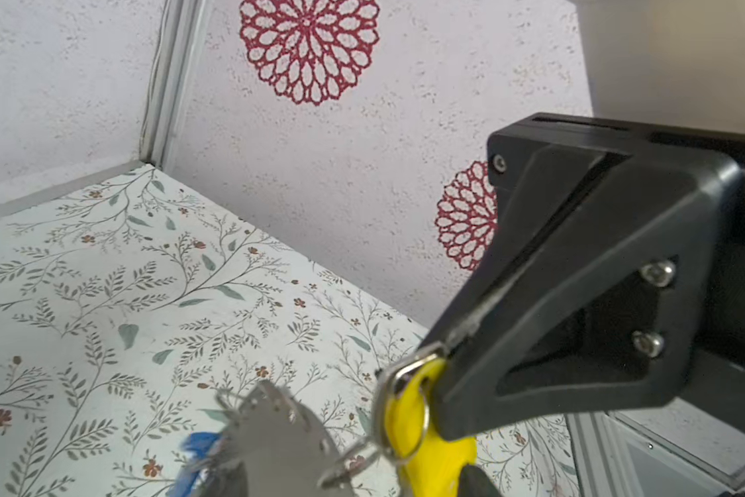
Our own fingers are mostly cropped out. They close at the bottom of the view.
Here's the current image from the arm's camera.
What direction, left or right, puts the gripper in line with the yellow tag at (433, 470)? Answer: right
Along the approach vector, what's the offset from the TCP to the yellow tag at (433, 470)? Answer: around 1.0 centimeters
